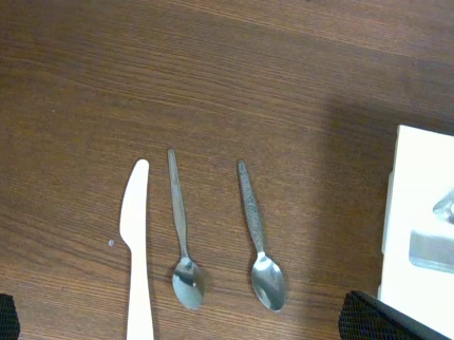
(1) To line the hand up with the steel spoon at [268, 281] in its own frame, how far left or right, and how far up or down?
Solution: Shift 3.0 in right and 5.1 in down.
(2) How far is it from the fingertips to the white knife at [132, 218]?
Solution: 8.4 in.
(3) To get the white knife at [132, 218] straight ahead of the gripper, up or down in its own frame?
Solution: Go down.
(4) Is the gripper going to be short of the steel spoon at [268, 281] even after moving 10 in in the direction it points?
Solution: No
